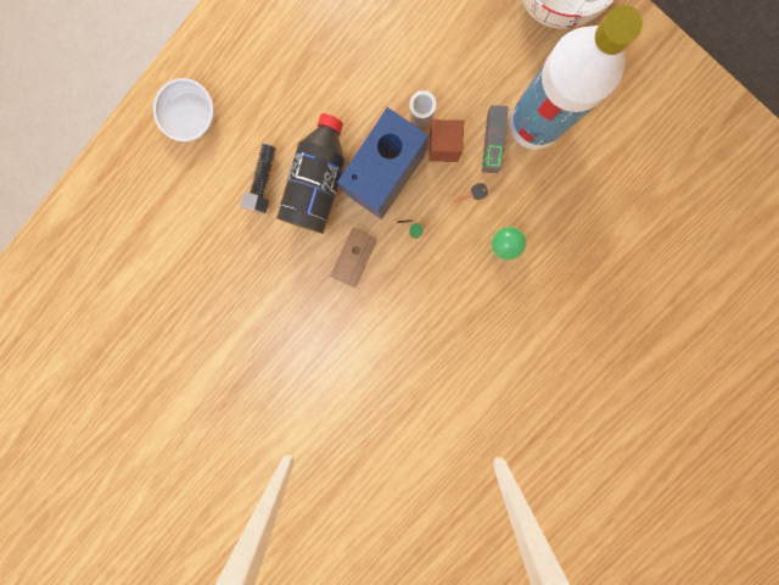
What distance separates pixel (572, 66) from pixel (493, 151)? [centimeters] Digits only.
12.8
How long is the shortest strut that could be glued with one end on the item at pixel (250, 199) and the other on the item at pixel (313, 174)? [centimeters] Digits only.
2.5
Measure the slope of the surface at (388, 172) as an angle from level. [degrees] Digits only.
0
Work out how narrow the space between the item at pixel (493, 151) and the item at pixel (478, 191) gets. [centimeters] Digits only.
1.4
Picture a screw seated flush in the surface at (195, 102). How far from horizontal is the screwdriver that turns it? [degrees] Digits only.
89
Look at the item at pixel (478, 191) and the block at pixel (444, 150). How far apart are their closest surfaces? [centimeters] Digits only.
3.7
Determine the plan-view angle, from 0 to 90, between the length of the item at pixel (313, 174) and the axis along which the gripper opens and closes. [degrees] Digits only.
73
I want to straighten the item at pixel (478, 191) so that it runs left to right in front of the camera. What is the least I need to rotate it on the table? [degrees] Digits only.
21
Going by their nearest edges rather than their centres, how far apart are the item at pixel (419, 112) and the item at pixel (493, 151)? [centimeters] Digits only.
6.9
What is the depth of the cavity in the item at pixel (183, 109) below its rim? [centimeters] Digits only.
1.4
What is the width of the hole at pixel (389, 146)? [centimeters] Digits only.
2.8
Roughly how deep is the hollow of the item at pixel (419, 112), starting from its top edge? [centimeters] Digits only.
2.0
